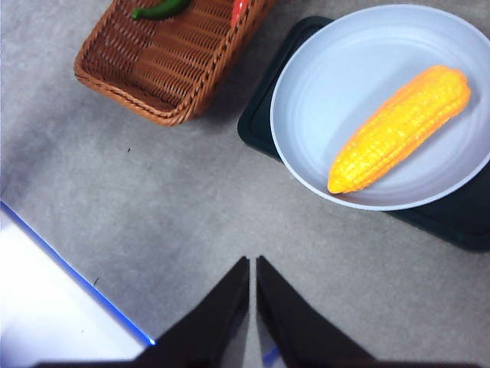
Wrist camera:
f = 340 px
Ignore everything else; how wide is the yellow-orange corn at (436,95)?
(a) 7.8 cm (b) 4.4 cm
b
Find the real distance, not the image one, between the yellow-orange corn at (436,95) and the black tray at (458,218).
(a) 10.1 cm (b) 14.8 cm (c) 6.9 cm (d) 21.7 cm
a
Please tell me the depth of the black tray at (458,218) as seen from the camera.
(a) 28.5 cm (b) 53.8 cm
a
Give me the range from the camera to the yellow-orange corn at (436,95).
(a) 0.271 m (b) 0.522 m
a
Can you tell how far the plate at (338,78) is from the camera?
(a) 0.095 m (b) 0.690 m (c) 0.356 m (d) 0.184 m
c
